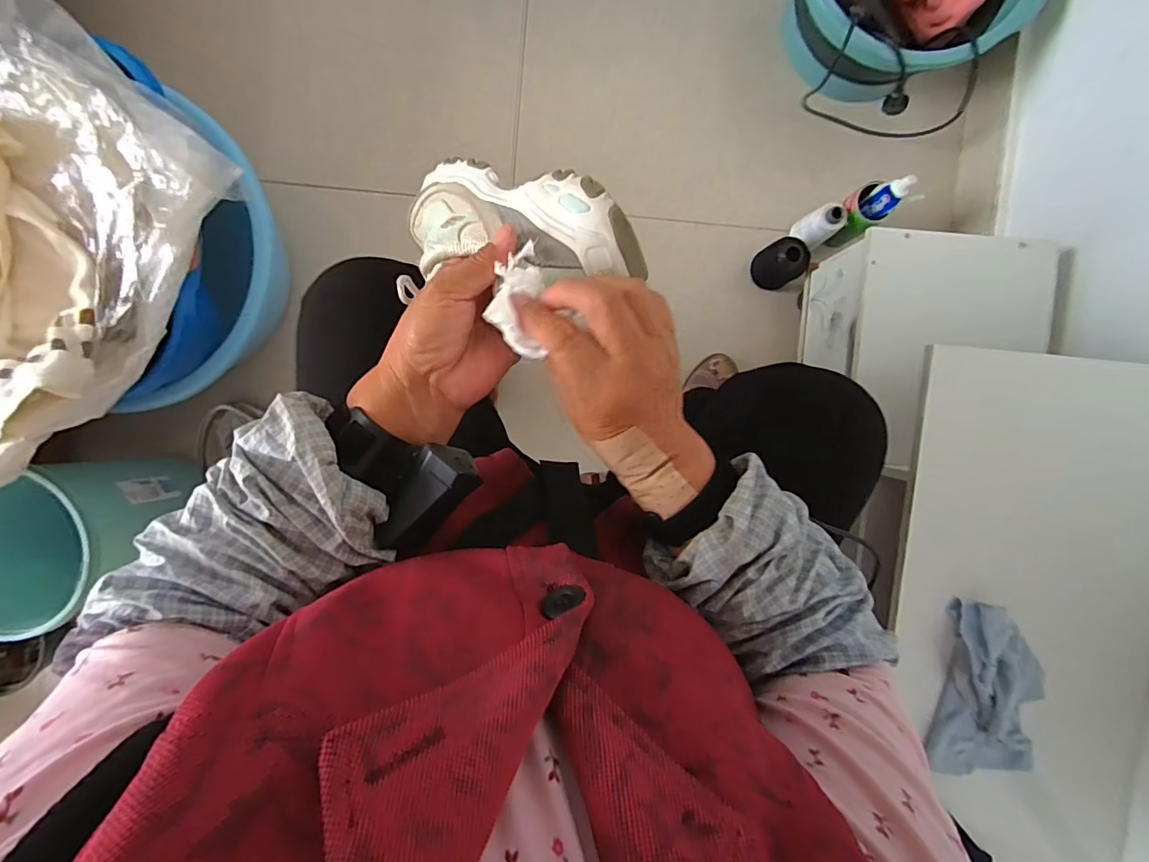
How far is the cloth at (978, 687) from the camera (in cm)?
54.3
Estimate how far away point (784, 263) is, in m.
0.822
